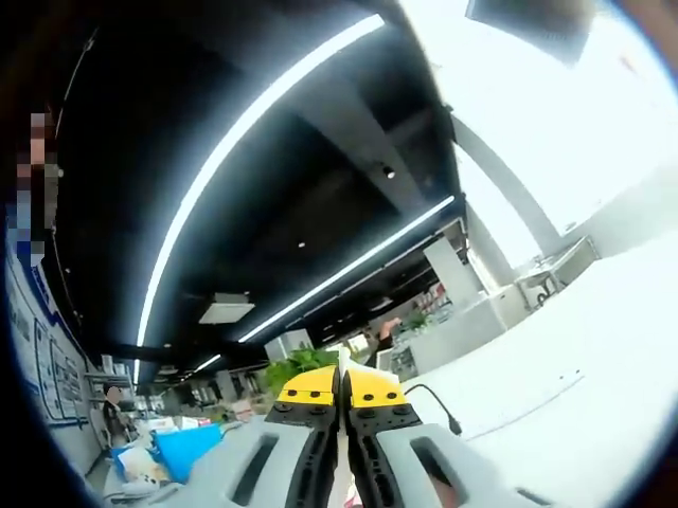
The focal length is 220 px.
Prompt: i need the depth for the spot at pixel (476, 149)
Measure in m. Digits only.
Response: 2.105

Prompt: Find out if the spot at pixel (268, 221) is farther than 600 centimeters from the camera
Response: nope

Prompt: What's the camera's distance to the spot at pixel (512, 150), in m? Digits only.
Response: 1.432

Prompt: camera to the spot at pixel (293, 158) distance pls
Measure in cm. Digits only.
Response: 206.0

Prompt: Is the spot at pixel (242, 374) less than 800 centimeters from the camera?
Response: yep

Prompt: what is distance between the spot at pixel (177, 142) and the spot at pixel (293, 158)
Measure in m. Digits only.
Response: 1.196

